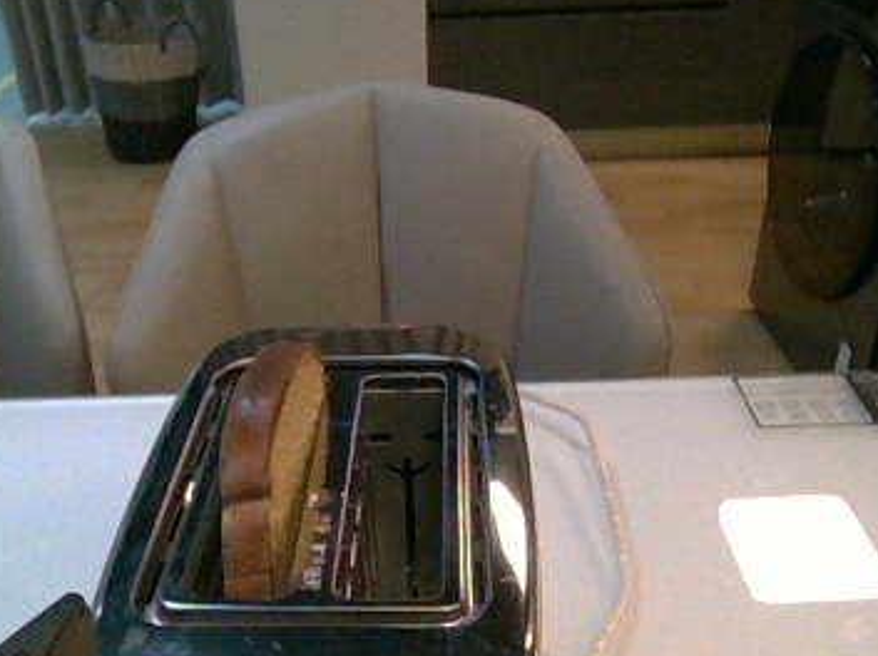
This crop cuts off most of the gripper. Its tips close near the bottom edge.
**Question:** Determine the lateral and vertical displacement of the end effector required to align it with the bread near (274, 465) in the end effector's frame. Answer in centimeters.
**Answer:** 6.0cm to the left, 12.1cm down

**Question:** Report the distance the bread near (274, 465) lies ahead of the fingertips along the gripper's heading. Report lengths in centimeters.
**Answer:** approx. 21.7cm

